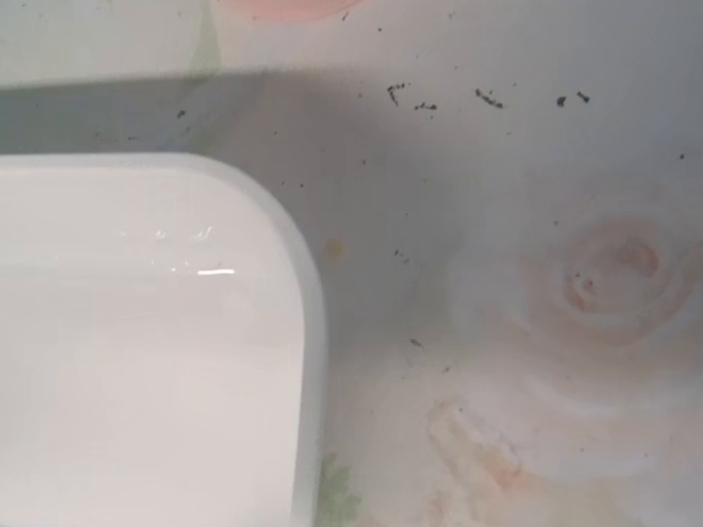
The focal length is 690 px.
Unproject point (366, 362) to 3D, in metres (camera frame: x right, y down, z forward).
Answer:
(0.003, 0.033, 0.243)

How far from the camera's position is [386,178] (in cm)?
25.8

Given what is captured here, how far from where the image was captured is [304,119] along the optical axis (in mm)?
267

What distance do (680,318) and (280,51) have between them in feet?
0.523

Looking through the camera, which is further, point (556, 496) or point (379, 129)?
point (379, 129)

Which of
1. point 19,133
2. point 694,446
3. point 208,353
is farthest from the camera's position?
point 19,133

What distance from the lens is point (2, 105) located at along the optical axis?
290 mm

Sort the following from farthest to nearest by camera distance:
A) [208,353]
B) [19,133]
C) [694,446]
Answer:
[19,133], [208,353], [694,446]

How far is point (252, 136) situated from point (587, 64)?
113mm

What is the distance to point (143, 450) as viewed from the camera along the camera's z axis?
0.801ft

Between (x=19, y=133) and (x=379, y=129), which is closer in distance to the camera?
(x=379, y=129)

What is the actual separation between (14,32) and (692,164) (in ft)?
0.871

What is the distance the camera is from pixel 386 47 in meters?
0.270

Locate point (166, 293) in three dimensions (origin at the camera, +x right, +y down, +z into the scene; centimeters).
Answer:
(-7.1, 1.1, 25.7)

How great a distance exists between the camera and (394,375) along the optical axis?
24.1cm

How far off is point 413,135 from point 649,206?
7.6cm

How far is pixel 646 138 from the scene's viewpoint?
0.251 m

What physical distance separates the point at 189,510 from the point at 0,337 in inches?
4.15

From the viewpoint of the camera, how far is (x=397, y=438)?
0.236 metres

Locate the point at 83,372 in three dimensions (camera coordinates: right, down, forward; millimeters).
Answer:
(-105, 39, 254)

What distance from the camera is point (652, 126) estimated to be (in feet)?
0.826

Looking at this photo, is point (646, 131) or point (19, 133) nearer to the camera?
point (646, 131)
